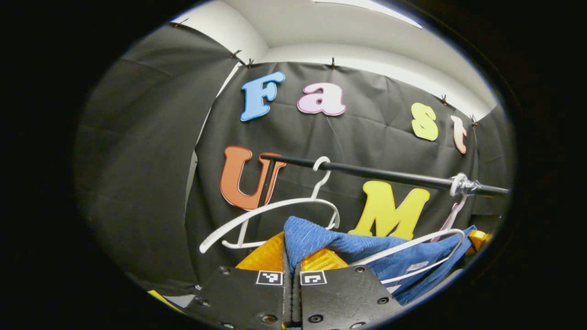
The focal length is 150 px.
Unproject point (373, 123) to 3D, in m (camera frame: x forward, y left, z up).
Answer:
(0.539, -0.351, 0.215)

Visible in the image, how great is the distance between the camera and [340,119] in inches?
22.49

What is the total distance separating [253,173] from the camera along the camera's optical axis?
0.611 metres

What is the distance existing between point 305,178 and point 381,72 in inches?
34.52

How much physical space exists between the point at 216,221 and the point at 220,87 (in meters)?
0.805

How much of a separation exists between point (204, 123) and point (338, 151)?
2.205ft

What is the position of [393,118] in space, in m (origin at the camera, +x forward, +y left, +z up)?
(0.520, -0.462, 0.257)

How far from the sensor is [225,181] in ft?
2.031

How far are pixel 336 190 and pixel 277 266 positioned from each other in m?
0.475

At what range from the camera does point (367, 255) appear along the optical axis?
9.8cm

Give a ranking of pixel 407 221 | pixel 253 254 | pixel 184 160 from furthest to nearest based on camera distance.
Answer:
pixel 184 160, pixel 407 221, pixel 253 254

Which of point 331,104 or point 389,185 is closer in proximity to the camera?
point 389,185

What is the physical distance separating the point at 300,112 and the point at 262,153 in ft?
0.886

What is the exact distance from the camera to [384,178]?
17.0 cm

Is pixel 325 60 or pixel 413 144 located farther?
pixel 325 60

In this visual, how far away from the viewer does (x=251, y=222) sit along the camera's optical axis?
1.803 ft

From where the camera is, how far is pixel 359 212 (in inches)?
19.02

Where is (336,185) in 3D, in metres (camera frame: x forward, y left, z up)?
(0.520, -0.164, -0.076)

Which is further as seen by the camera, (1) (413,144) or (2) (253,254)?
(1) (413,144)

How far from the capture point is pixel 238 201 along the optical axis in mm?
599

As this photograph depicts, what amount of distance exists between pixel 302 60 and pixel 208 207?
1.091 meters

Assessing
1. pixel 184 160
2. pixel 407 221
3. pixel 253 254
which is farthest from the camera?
pixel 184 160

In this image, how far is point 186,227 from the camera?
0.602 meters
